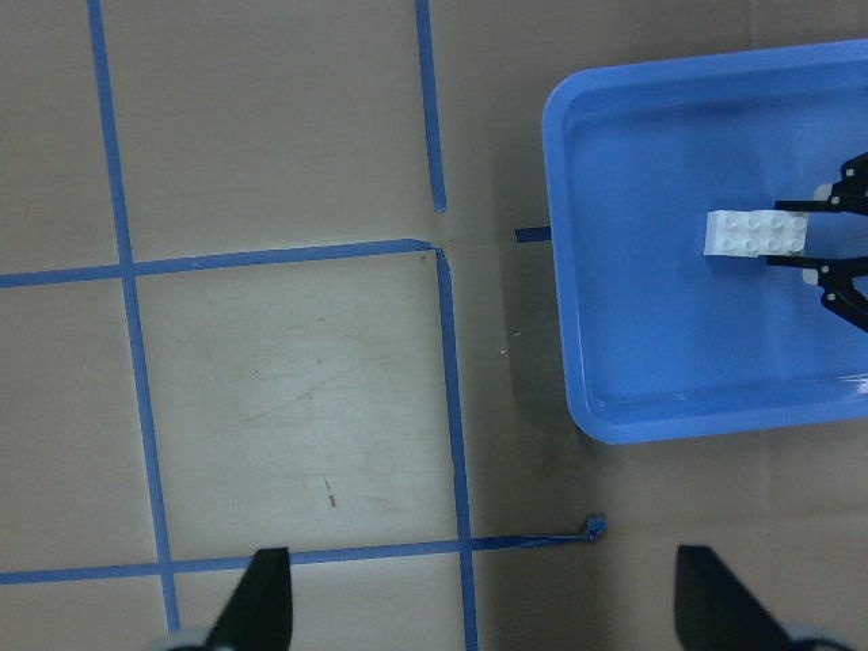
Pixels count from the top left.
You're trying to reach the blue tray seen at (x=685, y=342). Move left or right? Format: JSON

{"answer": "right"}

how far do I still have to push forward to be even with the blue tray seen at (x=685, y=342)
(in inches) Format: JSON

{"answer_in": 12.9}

